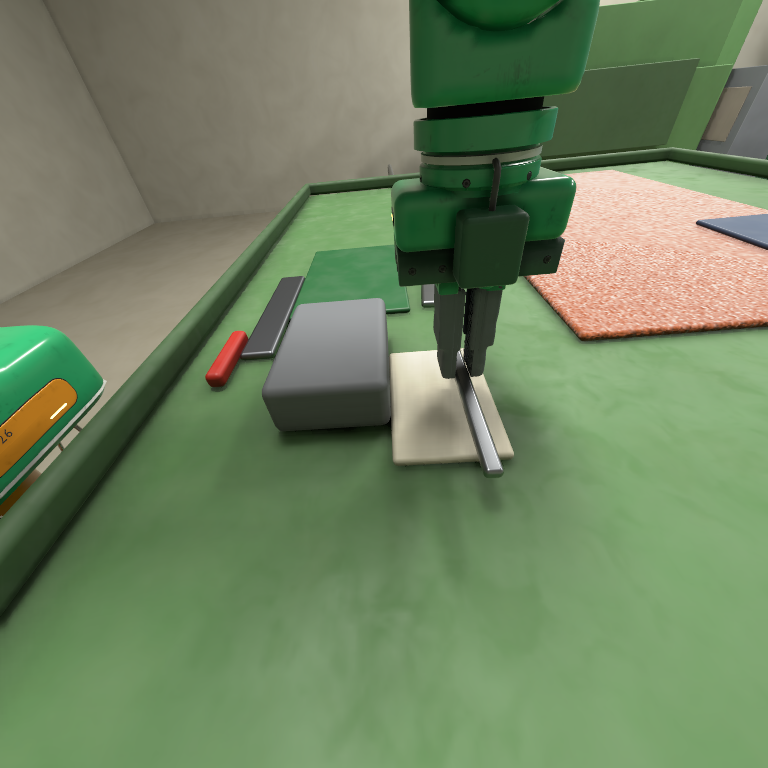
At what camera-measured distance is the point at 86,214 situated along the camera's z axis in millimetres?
3822

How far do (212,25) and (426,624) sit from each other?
227.88 inches

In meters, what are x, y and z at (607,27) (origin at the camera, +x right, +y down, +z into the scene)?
(1.653, -2.636, 2.377)

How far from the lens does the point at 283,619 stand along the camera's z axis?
0.175 m

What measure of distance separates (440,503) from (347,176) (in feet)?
17.683

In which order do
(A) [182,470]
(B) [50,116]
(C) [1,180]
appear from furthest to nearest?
(B) [50,116] → (C) [1,180] → (A) [182,470]

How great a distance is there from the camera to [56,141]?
3.530 metres

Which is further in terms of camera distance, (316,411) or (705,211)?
(705,211)

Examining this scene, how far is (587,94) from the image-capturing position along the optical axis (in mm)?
2403

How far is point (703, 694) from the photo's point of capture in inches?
5.55

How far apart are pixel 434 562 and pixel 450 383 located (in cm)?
15.4

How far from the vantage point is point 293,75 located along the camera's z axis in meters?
3.925

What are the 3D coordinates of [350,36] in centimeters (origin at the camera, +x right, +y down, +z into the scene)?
(-38.8, -402.6, 372.5)

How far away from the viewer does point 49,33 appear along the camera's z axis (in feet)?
11.629

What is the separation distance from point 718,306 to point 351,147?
5.192 m

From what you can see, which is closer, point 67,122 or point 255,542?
point 255,542

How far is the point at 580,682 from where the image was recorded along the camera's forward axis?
0.147 meters

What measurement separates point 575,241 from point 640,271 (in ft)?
0.451

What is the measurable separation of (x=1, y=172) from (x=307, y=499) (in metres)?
4.915

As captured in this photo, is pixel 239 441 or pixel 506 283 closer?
pixel 506 283

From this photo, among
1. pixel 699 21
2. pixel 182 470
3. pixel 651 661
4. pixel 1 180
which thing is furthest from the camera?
pixel 1 180

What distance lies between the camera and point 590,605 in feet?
0.552

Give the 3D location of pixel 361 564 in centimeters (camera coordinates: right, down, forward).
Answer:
(-1.3, 10.8, 19.2)
